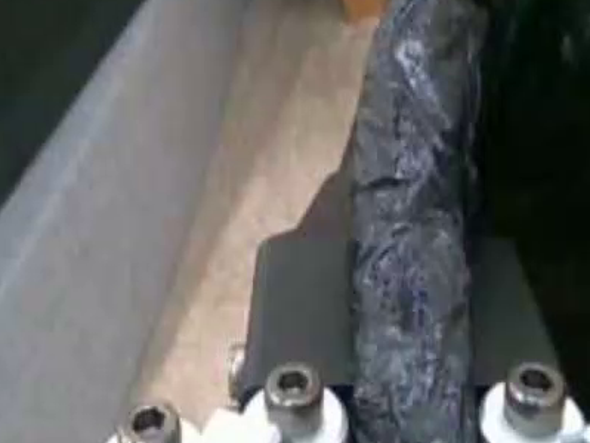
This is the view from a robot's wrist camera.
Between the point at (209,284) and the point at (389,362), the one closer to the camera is the point at (389,362).
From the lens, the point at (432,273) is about 0.104m away.
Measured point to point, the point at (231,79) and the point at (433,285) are 0.841m apart.
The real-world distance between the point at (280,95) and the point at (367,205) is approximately 0.785m.
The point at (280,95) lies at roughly 0.887m from the camera.
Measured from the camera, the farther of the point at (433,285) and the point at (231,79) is the point at (231,79).
